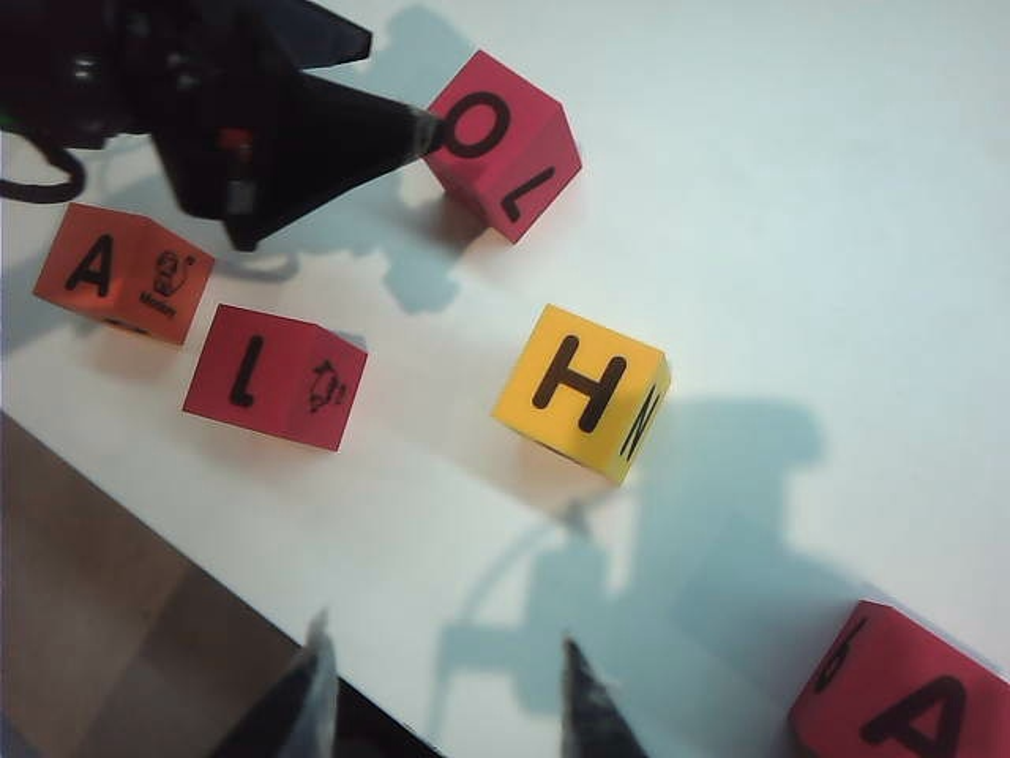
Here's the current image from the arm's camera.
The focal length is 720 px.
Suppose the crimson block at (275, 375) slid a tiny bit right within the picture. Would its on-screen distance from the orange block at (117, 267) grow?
yes

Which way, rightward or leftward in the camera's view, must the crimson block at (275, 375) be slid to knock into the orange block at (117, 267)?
leftward

